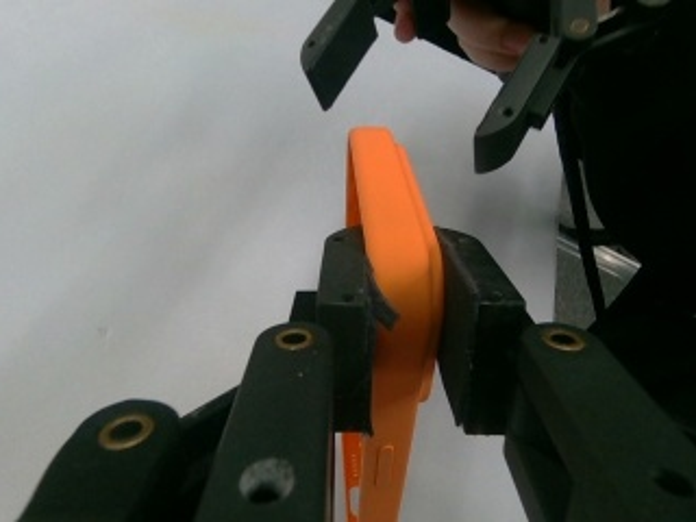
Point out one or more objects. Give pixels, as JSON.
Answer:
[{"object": "case", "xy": [394, 205]}]

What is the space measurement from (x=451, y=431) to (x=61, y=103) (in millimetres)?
314

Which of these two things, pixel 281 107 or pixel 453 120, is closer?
pixel 281 107

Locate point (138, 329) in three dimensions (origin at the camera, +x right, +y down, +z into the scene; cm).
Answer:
(-10.6, 3.5, 23.8)

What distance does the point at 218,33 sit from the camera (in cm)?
38.8

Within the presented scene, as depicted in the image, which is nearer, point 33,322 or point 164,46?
point 33,322

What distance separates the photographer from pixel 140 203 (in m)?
0.280

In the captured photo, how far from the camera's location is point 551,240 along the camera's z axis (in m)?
0.365

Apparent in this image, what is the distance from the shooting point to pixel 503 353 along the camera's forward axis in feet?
0.255

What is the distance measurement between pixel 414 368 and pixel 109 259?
0.214 metres

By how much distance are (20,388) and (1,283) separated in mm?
57

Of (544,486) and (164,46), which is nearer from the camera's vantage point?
(544,486)

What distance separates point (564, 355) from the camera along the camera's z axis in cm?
6.9

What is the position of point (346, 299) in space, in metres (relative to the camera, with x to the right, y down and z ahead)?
(0.000, 0.007, 0.081)

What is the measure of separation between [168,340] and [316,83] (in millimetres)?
148

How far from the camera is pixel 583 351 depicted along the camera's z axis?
6.9 centimetres

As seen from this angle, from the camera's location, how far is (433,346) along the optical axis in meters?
0.096

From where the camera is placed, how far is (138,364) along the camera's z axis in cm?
22.8
